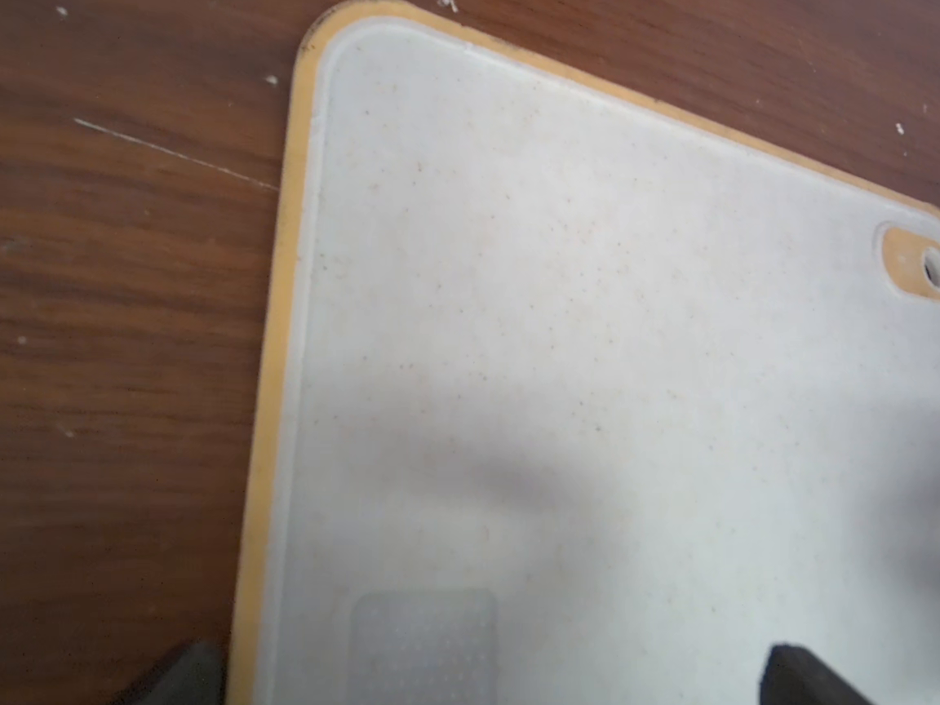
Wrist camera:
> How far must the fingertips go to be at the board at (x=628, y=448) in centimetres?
approx 6.0 cm
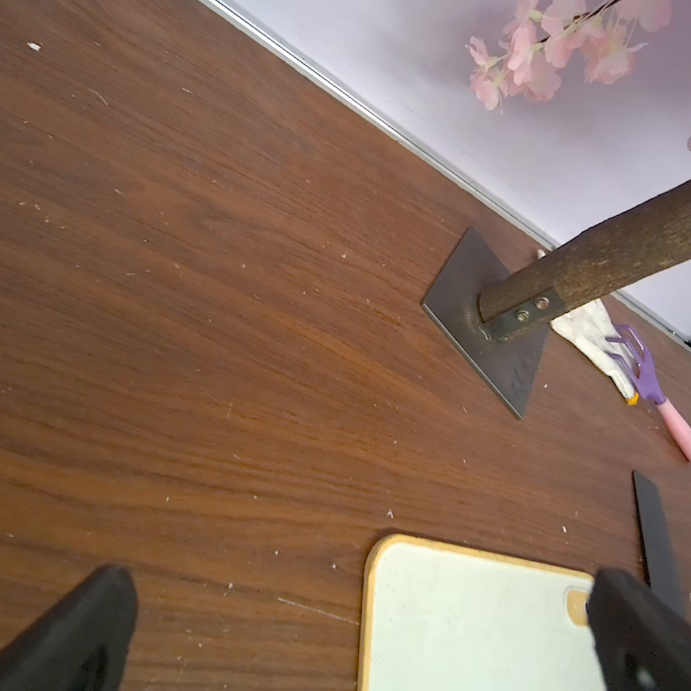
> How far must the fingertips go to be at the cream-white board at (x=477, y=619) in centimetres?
approx 27.9 cm
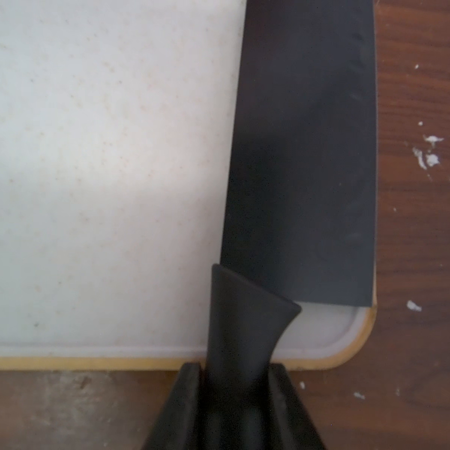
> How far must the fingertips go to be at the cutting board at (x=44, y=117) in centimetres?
approx 12.1 cm
